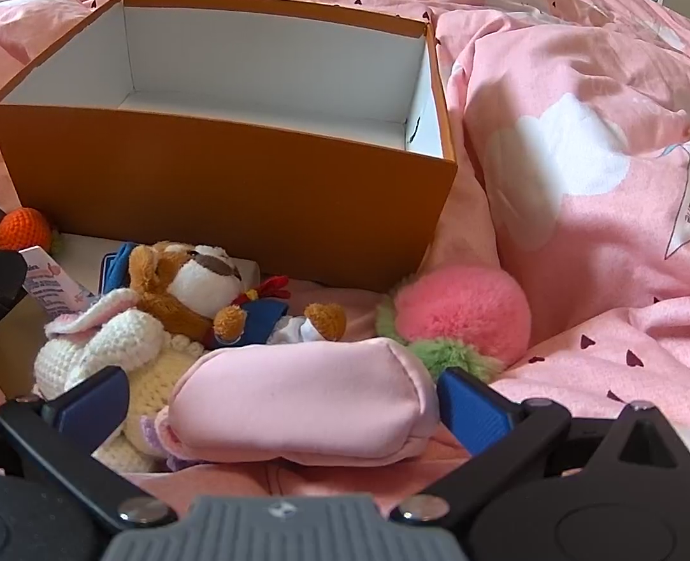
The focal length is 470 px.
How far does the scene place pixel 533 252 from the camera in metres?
0.314

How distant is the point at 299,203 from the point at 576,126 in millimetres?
201

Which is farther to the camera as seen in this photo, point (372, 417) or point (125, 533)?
point (372, 417)

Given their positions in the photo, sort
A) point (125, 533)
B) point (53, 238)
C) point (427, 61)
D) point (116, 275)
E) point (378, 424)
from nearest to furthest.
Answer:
point (125, 533) < point (378, 424) < point (116, 275) < point (53, 238) < point (427, 61)

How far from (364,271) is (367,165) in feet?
0.275

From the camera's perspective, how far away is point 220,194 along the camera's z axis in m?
0.271

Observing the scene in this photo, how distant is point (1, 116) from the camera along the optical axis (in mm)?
231

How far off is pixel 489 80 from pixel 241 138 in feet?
0.909

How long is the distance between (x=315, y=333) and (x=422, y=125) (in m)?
0.208

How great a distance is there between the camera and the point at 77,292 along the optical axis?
0.765 feet

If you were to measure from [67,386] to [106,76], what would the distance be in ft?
1.043

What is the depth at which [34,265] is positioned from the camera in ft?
0.731

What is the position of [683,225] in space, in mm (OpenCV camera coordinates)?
(203, -29, 230)

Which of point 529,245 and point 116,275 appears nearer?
point 116,275

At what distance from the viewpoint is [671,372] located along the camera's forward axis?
0.204 metres

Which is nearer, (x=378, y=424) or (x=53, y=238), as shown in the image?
(x=378, y=424)

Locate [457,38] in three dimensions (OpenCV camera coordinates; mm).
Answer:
(142, -285, 511)

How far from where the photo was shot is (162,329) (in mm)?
206

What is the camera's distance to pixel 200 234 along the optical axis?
0.979ft

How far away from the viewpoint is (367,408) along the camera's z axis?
14.0cm

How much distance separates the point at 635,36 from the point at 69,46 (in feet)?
3.515

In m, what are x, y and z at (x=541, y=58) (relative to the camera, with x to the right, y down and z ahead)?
(0.183, -0.195, 0.373)

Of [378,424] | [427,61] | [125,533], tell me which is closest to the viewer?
[125,533]
